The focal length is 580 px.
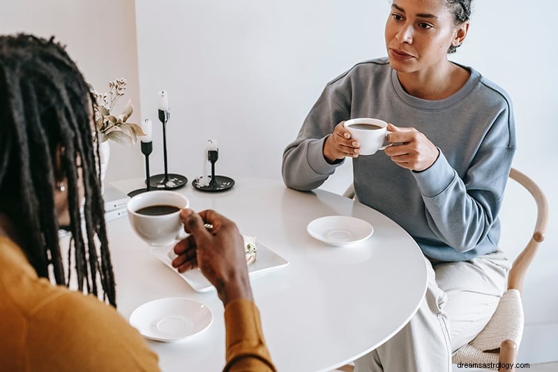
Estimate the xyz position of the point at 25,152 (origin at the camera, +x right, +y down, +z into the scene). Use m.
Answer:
(-0.30, -0.04, 0.68)

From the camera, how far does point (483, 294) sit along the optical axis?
1610mm

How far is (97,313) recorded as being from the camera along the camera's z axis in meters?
0.67

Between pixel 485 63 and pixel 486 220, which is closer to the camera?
pixel 486 220

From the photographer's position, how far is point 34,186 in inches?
28.8

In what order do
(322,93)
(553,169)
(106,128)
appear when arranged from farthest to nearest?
1. (553,169)
2. (322,93)
3. (106,128)

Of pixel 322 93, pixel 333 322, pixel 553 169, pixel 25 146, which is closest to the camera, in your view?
pixel 25 146

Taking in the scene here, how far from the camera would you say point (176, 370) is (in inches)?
37.1

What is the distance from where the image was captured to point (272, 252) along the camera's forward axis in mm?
1323

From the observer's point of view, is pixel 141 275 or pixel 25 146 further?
pixel 141 275

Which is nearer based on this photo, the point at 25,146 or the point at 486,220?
the point at 25,146

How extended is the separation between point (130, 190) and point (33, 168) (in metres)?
0.98

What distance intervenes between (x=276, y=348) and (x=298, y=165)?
771 millimetres

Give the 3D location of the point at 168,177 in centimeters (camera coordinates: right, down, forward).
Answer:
(-34, -3, 178)

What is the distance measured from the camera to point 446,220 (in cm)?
152

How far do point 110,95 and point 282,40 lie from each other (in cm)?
67

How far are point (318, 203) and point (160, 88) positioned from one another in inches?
30.6

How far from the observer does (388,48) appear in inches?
64.0

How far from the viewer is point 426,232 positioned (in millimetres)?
1664

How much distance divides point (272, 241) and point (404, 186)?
488 millimetres

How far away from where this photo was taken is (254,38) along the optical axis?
6.66 ft

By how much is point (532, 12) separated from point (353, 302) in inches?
55.2

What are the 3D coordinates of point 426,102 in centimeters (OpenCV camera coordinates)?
(42, -24, 164)
